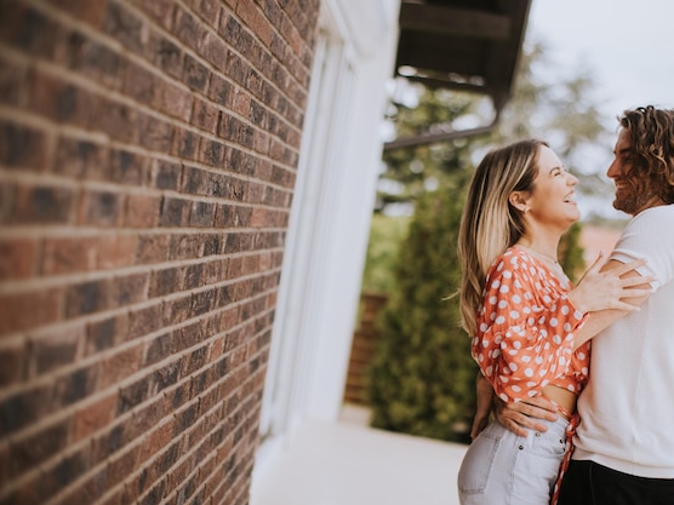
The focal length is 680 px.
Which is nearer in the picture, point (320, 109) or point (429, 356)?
point (320, 109)

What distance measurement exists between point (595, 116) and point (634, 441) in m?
21.1

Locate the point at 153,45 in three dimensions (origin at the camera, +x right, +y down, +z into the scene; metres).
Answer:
(-0.33, -0.38, 1.25)

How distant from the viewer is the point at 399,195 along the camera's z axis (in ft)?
49.4

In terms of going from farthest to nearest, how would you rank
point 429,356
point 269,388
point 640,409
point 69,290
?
1. point 429,356
2. point 269,388
3. point 640,409
4. point 69,290

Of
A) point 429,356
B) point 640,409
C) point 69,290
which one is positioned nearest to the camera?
point 69,290

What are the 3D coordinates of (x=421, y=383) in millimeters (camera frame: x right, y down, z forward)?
(748, 1162, 6028)

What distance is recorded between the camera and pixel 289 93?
230 cm

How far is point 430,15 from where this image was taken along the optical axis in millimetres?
5134

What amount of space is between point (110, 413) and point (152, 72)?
644 mm

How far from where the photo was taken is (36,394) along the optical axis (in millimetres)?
1025

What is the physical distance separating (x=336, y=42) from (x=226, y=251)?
275 cm

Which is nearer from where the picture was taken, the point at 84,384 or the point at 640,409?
the point at 84,384

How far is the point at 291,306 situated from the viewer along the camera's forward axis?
4175mm

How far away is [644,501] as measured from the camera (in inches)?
68.2

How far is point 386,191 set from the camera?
50.0 ft

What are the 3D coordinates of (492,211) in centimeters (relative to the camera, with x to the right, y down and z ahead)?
(46, -12, 202)

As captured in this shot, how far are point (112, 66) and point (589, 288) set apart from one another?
48.4 inches

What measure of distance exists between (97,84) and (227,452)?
148 centimetres

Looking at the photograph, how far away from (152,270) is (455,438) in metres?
5.39

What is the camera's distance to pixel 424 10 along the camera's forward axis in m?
5.15

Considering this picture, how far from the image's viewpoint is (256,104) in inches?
76.3

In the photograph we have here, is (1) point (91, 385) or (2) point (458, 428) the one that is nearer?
(1) point (91, 385)
